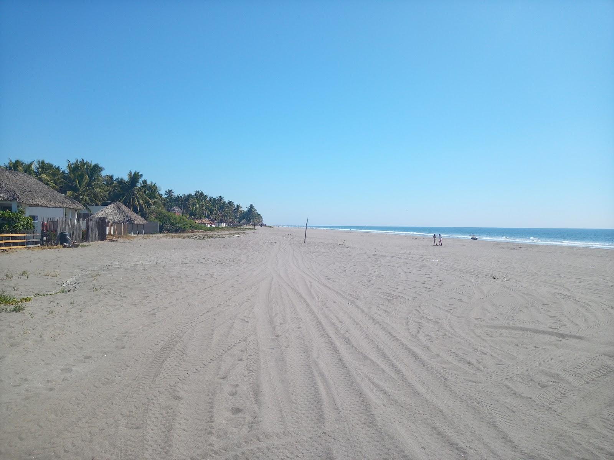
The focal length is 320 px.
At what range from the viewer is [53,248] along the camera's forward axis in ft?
54.3

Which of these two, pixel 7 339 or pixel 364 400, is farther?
pixel 7 339

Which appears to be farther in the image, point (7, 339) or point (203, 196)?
point (203, 196)

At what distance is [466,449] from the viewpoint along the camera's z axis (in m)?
2.52

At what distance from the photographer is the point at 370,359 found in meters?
4.08

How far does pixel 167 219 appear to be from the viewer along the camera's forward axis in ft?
140

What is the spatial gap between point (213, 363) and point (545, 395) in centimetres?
370

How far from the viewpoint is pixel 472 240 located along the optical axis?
42.2m

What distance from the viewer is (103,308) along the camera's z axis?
589cm

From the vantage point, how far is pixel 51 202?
21.3m

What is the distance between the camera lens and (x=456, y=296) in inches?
297

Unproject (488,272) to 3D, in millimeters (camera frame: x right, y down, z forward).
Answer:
(6641, 1567, 11539)

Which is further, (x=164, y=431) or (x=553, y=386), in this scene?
(x=553, y=386)

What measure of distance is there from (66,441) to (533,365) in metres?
5.04

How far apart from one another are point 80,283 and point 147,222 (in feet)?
115

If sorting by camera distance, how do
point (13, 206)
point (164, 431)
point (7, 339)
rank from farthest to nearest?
point (13, 206)
point (7, 339)
point (164, 431)

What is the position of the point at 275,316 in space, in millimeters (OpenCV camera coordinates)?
(-578, 1600, 5824)

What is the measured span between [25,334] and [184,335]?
220cm

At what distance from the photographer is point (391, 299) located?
286 inches

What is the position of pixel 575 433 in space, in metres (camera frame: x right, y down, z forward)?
(2.34, 1.78, 2.74)

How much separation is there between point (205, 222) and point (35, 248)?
53725 mm

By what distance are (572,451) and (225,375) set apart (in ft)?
10.6

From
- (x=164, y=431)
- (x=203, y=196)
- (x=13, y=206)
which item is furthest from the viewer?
(x=203, y=196)
